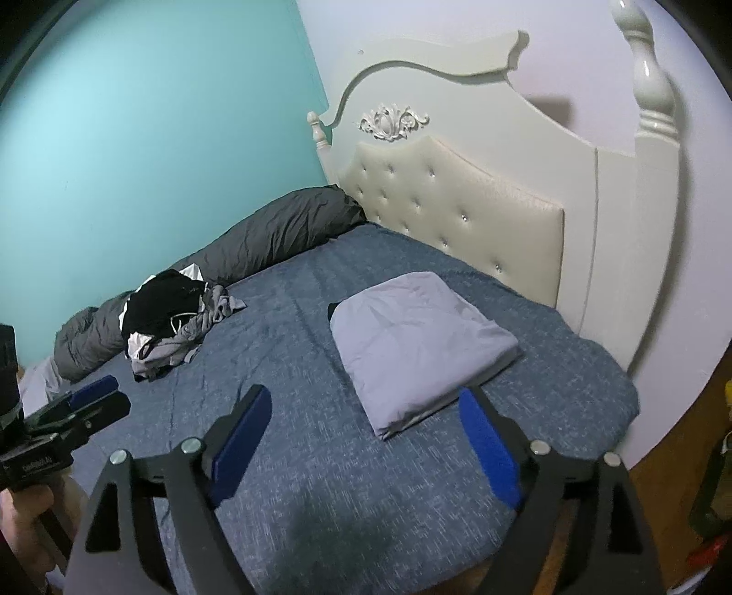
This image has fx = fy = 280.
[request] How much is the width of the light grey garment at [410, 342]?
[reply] 25.8 centimetres
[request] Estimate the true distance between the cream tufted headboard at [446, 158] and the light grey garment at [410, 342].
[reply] 40.6 centimetres
